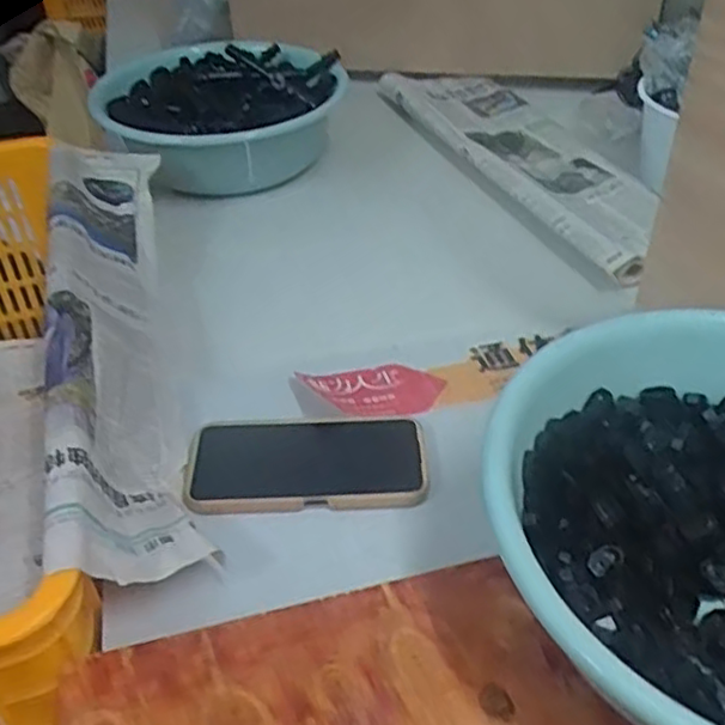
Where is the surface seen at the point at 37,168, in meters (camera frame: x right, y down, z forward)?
(-0.330, -0.197, 0.783)

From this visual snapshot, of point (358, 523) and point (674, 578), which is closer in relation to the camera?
point (674, 578)

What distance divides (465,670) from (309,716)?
3.49 inches

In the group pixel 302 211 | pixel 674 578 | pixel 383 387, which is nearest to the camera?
pixel 674 578

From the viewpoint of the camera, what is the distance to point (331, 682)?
41.9 centimetres

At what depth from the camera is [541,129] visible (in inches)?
38.84

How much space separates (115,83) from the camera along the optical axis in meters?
0.977

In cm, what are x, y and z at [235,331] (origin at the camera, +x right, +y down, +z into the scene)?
(-21.1, -5.1, 127.8)

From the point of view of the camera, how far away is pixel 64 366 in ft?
1.703

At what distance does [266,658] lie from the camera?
430 mm

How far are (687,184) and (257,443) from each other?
34.7 cm

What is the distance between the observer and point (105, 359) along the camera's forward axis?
1.916 feet

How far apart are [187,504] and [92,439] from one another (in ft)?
0.257

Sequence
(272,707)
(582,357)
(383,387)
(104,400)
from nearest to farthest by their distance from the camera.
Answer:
(272,707)
(582,357)
(104,400)
(383,387)

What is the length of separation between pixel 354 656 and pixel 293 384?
0.245 meters

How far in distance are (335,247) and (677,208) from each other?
69.5cm

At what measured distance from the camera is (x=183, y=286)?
1076 mm

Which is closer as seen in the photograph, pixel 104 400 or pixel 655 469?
pixel 655 469

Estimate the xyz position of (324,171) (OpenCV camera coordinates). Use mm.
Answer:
(-48, -243, 981)

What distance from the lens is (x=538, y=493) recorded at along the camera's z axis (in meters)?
0.457

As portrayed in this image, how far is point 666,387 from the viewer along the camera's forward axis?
0.513 meters

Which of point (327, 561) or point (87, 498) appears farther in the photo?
point (327, 561)

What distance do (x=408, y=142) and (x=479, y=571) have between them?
27.63 inches
